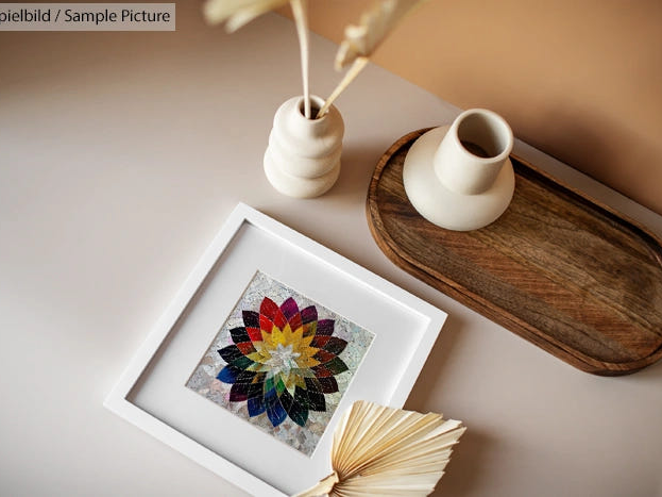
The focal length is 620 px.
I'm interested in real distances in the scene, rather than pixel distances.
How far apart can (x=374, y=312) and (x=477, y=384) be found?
0.16 metres

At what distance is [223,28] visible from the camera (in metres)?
0.92

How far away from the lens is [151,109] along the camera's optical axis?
88 centimetres

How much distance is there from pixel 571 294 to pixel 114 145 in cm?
65

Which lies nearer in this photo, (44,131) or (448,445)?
(448,445)

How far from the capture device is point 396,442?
0.71 meters

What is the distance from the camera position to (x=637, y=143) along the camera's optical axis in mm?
810

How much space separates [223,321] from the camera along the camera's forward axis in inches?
30.4

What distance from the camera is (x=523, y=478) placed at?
0.76 m

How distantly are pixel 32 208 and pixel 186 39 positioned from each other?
0.33 metres

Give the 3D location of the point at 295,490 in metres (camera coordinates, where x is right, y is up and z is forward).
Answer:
(-0.04, -0.28, 0.72)

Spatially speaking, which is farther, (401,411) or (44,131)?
(44,131)

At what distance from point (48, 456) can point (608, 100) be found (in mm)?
810

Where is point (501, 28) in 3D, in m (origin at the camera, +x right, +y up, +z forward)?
(0.21, 0.27, 0.77)

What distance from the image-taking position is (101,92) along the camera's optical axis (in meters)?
0.88

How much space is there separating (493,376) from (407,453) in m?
0.17

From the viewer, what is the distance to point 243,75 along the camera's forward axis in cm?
90

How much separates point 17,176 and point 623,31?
0.78 m

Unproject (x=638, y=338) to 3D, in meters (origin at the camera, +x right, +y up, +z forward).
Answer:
(0.40, -0.12, 0.79)

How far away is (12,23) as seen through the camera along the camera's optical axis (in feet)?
2.91
